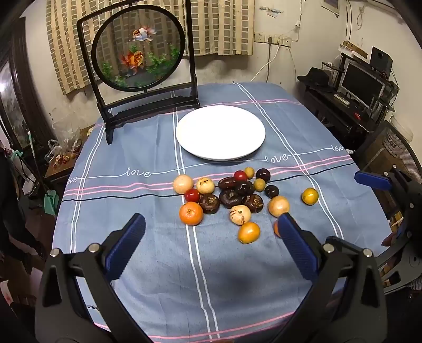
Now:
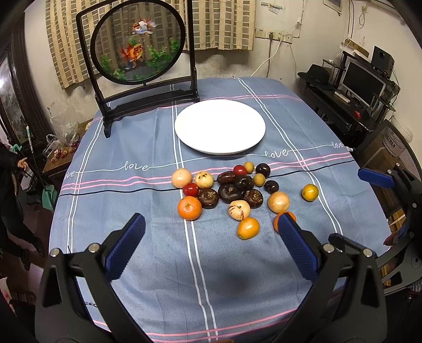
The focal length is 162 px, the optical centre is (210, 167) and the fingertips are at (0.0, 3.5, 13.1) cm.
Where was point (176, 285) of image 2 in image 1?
[179, 289]
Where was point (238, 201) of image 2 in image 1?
[238, 206]
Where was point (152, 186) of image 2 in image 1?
[154, 192]
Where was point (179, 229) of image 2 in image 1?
[181, 234]
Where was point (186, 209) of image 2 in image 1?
[188, 214]
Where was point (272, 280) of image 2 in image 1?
[273, 282]
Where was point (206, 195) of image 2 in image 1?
[207, 200]
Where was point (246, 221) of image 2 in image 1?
[247, 225]
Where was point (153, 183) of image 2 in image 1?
[155, 189]
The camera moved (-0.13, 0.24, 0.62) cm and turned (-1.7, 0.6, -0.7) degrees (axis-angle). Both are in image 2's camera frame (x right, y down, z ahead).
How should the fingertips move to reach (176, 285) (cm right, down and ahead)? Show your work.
In image 1: (179, 289)
Lens distortion: too large to triangulate
Estimated depth ≈ 21.8 cm
Right of the camera ≈ -5.8 cm
Down from the camera ≈ 20.1 cm
From the fingertips = (right, down, depth) - fingertips = (-5.8, 20.1, 21.8) - (0.0, 3.5, 13.1) = (-5.8, 16.6, 8.7) cm
Between the fingers? no
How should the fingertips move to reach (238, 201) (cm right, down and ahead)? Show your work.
In image 1: (238, 206)
Lens distortion: small
With the camera's turn undone = (238, 206) rotated by (1.7, -0.6, 0.7) degrees = (236, 201)
Parallax in x = 236 - 238 = -2 px, too small to triangulate
Estimated depth ≈ 30.3 cm
Right of the camera = (x - centre x) × depth / focal length = (238 - 210) × 30.3 / 162 = 5.2 cm
Down from the camera = (y - centre y) × depth / focal length = (201 - 167) × 30.3 / 162 = 6.4 cm
From the fingertips = (right, down, depth) - fingertips = (5.2, 6.4, 30.3) - (0.0, 3.5, 13.1) = (5.2, 2.9, 17.2) cm
Between the fingers? no
